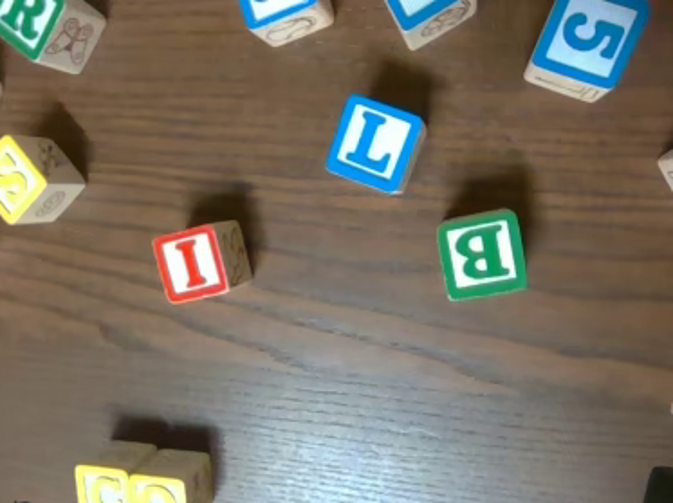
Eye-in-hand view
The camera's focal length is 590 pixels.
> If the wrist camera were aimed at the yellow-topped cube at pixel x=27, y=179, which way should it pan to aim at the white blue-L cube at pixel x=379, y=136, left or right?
right
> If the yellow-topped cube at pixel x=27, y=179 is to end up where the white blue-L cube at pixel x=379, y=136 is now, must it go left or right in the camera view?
right
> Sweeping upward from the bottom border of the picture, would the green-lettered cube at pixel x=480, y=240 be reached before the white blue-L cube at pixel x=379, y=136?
yes
